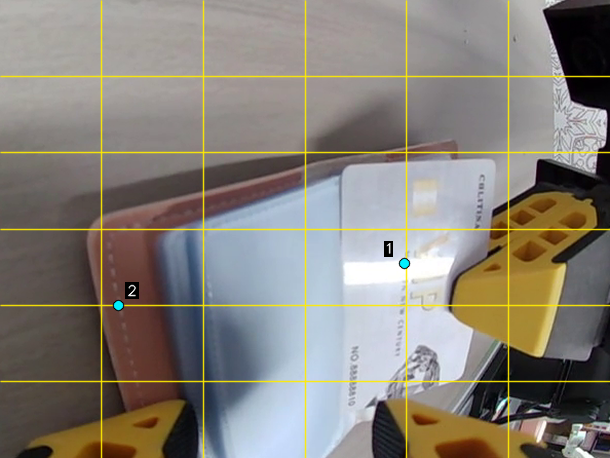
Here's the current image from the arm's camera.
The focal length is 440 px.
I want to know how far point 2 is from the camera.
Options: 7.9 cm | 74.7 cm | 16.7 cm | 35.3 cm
7.9 cm
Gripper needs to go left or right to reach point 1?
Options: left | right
right
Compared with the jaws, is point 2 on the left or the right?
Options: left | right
left
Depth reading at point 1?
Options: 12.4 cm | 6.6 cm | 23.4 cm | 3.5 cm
12.4 cm
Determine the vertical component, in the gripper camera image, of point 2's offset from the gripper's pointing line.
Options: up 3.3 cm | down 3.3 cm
up 3.3 cm
